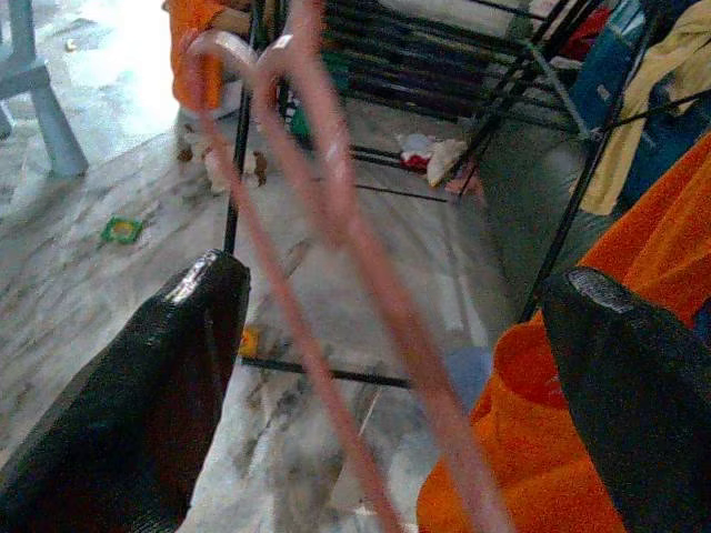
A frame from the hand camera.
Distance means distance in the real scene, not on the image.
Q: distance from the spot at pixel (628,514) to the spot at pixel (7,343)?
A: My estimate is 96.2 centimeters.
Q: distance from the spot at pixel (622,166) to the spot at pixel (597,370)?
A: My estimate is 81.1 centimeters.
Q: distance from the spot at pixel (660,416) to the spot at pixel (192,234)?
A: My estimate is 105.5 centimeters.
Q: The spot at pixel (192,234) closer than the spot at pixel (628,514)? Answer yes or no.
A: No.
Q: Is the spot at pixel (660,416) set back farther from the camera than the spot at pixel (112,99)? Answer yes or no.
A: No.
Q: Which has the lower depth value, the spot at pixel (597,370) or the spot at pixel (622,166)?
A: The nearer one is the spot at pixel (597,370).
